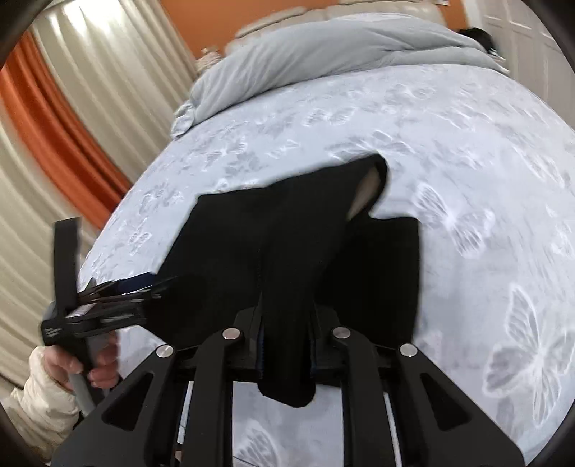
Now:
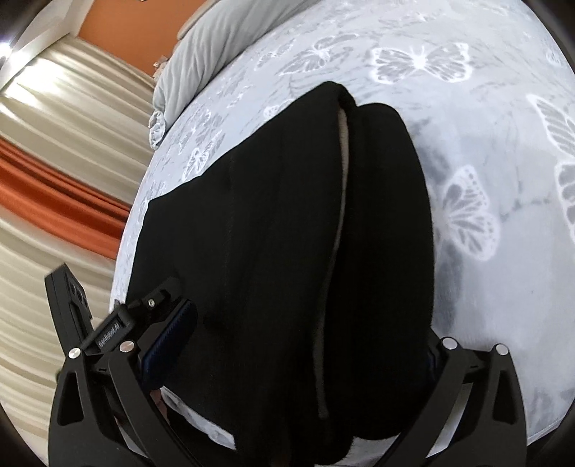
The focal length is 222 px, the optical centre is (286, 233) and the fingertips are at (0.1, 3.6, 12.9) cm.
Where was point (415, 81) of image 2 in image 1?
[438, 243]
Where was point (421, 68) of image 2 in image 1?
[448, 230]
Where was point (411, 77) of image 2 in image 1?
[438, 237]
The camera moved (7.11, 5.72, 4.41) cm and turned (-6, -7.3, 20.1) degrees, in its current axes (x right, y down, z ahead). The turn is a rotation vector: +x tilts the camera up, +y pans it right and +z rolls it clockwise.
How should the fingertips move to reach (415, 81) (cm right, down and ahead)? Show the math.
In image 1: (438, 243)
Lens distortion: too large to triangulate
Depth by eye ≈ 12.8 cm
Right of the camera ≈ 10.8 cm
Down from the camera ≈ -12.6 cm
From the fingertips = (right, down, depth) - fingertips = (10.8, -12.6, 12.8) - (0.1, 3.6, 12.9) = (10.7, -16.2, -0.1) cm
If I closed now, would that point be between the fingertips? no
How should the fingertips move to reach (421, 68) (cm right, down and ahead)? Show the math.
In image 1: (448, 230)
Lens distortion: too large to triangulate
Depth by eye ≈ 12.7 cm
Right of the camera ≈ 12.0 cm
Down from the camera ≈ -14.6 cm
From the fingertips = (right, down, depth) - fingertips = (12.0, -14.6, 12.7) - (0.1, 3.6, 12.9) = (11.9, -18.2, -0.2) cm
If I closed now, would that point be between the fingertips? no
